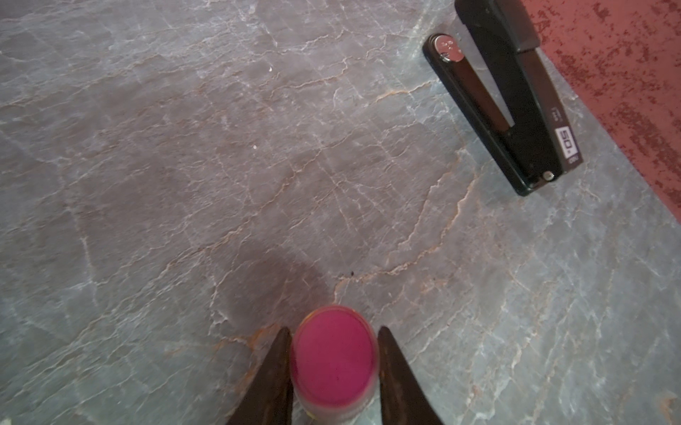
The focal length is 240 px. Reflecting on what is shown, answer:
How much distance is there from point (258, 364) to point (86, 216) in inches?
4.32

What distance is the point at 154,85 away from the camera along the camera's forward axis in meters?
0.150

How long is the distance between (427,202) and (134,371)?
177 mm

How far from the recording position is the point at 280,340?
85mm

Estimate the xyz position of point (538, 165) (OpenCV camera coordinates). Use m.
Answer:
(0.143, -0.028, 0.168)

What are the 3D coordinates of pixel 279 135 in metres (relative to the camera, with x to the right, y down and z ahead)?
(-0.037, -0.045, 0.158)

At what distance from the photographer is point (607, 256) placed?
18.3 centimetres

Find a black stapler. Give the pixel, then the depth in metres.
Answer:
(515, 110), 0.170 metres

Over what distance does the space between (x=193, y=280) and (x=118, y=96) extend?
115mm

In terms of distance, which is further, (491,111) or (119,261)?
(491,111)

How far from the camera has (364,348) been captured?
0.270ft

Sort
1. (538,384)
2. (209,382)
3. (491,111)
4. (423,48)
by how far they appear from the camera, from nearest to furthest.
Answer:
(209,382), (538,384), (491,111), (423,48)

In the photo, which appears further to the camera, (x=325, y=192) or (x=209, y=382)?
(x=325, y=192)

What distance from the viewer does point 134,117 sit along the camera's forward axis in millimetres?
141

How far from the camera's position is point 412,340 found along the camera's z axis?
0.133m

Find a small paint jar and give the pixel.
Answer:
[334,362]

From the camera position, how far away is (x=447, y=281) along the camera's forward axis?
0.488 feet

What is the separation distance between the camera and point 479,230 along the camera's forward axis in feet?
0.545

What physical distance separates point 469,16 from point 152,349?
0.891 feet
